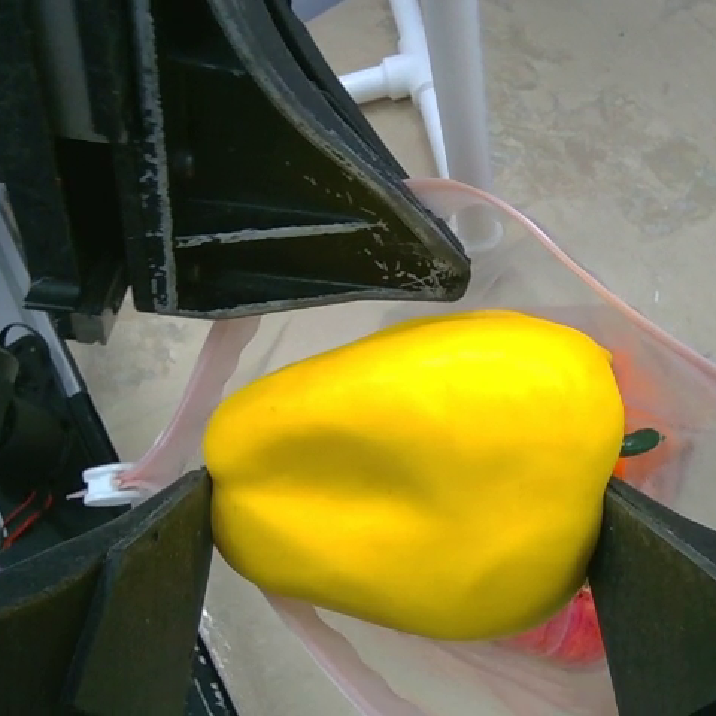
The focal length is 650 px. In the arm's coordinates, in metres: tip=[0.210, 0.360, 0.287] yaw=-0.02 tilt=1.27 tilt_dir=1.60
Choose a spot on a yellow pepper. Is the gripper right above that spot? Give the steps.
Yellow pepper: at (415, 470)
Spot straight below the gripper: (401, 481)
Error right in the picture ≈ 0.007 m
Error up in the picture ≈ -0.007 m
Picture right, in the arm's axes = (cos(yaw), sin(yaw)) = (cos(-0.02), sin(-0.02)) = (1.000, -0.020)
Picture up, in the arm's axes = (-sin(yaw), cos(yaw)) = (0.020, 1.000)
Move = error right * picture right + error up * picture up = 0.007 * (1.000, -0.020) + (-0.007) * (0.020, 1.000) = (0.007, -0.007) m
Target = tip + move = (0.210, 0.360) + (0.007, -0.007) = (0.217, 0.353) m
Length of the move = sqrt(0.007^2 + (-0.007)^2) = 0.010 m
Lined up (within 0.02 m)? 0.010 < 0.02, so yes
